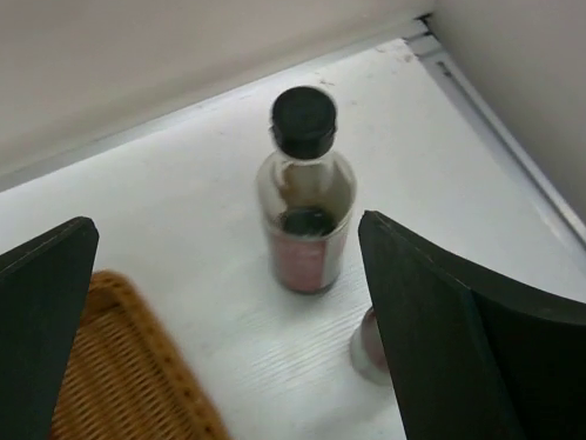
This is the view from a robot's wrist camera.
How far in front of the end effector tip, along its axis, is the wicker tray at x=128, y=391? 2.4 cm
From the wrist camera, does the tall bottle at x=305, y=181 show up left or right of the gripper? Right
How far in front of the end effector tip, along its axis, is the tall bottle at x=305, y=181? 7.5 cm
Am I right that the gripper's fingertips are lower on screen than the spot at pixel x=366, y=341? No
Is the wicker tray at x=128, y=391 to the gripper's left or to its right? Left
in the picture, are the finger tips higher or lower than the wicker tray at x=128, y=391 Higher
